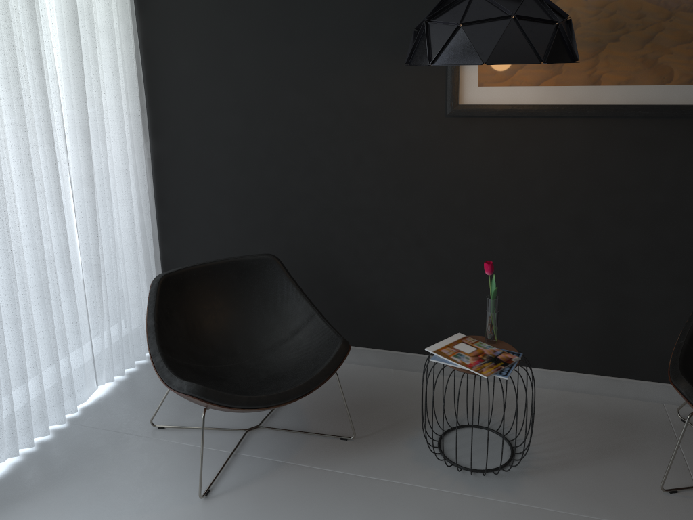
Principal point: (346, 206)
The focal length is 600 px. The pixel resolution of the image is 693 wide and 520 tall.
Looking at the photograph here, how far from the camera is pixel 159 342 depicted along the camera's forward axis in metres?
2.44

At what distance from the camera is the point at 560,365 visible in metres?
2.91

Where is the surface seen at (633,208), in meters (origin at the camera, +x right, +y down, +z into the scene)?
(1.27, 0.01, 2.65)

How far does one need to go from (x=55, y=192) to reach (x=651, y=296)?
269 cm

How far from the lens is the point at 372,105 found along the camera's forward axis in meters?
2.87

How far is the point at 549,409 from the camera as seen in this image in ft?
9.08

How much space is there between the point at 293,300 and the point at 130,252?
0.96 m

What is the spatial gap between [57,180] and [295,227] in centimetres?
115

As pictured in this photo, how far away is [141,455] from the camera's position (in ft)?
8.22

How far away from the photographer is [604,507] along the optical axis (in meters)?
2.16

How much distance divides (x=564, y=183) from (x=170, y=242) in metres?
2.12

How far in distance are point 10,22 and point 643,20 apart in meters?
2.52

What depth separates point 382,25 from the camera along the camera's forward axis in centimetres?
277

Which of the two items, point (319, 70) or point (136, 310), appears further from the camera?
point (136, 310)

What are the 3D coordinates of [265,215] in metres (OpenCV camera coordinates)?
(-0.43, 0.05, 3.17)

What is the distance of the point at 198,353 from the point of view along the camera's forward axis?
8.51 ft

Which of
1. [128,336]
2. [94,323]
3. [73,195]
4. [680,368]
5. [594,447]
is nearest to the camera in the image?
[680,368]

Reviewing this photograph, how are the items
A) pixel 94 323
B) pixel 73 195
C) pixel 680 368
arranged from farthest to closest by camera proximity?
pixel 94 323, pixel 73 195, pixel 680 368

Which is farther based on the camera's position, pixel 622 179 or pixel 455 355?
pixel 622 179

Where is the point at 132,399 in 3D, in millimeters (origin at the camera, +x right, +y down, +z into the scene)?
(-1049, 943, 2928)

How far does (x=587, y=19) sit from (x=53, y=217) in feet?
8.03

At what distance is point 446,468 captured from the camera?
239cm

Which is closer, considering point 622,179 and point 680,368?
point 680,368
